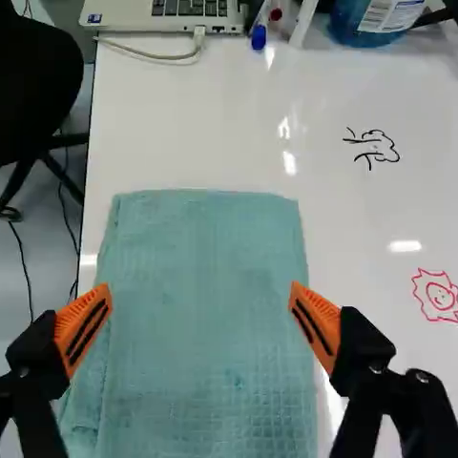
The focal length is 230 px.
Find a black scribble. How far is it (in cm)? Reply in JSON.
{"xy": [377, 147], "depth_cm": 26.1}
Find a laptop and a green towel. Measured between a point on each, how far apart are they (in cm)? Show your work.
Laptop: pixel (222, 16), depth ~ 30.2 cm
Green towel: pixel (197, 369), depth ~ 18.0 cm
Gap in the image plane ~ 40.4 cm
Depth gap = 30.2 - 18.0 = 12.2 cm
Distance = sqrt(gap in the image plane**2 + depth gap**2) = sqrt(40.4**2 + 12.2**2) = 42.2 cm
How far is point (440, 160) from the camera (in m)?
0.26
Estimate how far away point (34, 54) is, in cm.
56.0
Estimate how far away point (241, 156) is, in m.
0.26
